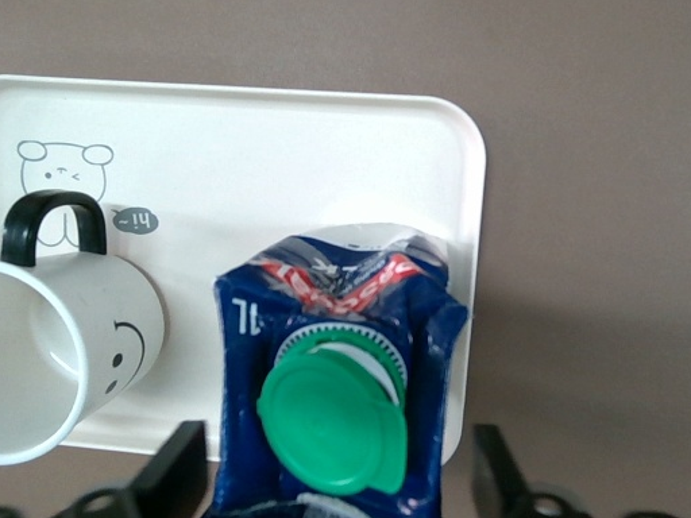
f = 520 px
the spot at pixel column 8, row 289 z-depth	28.8 cm.
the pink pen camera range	Not in view.
farther item, the spot at pixel column 390, row 194 vs the spot at pixel column 267, row 414	The spot at pixel column 390, row 194.
measured depth of the cup	31.3 cm.
